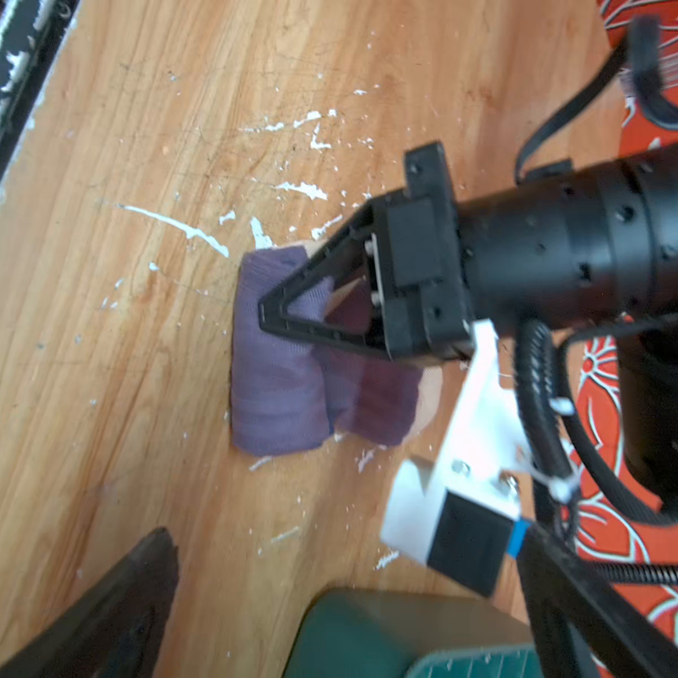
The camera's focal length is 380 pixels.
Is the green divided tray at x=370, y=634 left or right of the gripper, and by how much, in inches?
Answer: right by 0.6in
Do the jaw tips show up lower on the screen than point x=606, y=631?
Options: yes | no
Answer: no
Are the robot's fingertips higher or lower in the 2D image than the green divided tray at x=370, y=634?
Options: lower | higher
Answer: higher
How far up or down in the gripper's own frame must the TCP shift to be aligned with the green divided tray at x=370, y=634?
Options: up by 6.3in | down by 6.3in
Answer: down by 6.3in
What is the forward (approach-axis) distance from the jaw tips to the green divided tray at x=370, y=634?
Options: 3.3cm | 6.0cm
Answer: 6.0cm
